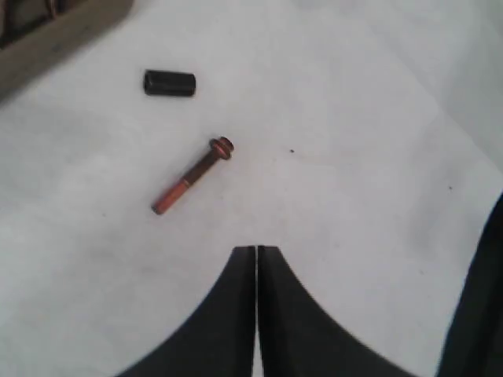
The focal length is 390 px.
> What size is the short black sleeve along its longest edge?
I make the short black sleeve about 39 millimeters.
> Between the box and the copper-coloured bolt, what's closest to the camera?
The box.
